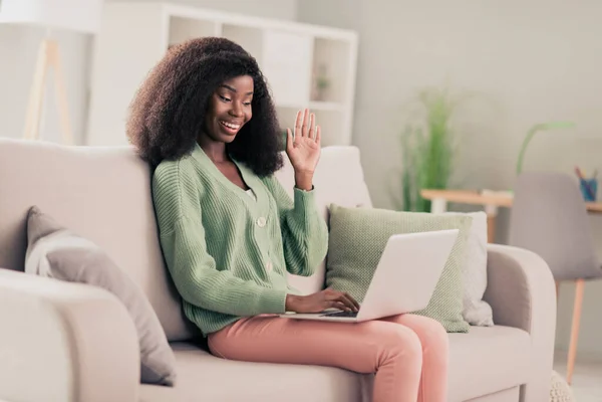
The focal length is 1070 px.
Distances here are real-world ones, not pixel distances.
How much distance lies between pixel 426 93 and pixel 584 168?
0.99 meters

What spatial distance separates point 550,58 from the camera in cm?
530

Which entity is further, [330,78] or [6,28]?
[330,78]

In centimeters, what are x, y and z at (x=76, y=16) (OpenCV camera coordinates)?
(-85, -70, 407)

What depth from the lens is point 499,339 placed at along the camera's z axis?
9.60ft

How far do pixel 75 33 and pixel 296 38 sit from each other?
1.20 metres

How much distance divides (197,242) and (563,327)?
3232 mm

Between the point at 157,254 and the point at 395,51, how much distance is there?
3.64m

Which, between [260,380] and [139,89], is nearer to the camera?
[260,380]

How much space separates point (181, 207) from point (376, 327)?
515mm

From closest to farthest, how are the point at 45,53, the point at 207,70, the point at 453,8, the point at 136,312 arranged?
the point at 136,312, the point at 207,70, the point at 45,53, the point at 453,8

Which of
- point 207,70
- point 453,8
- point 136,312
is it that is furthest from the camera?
point 453,8

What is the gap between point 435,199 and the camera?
17.2ft

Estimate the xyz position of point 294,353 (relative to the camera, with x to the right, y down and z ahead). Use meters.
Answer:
(-0.01, 0.34, 2.40)

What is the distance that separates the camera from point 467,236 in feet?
10.1

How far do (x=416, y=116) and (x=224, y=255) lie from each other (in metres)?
3.46

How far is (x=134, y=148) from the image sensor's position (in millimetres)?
2584

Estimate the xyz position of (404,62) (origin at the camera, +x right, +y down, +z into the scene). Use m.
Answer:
(0.57, -0.75, 5.86)

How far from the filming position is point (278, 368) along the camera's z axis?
7.68ft

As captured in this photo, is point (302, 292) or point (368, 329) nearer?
point (368, 329)

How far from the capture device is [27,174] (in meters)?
2.29

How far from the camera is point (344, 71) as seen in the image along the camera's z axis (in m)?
5.93

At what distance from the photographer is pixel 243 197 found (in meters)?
2.57
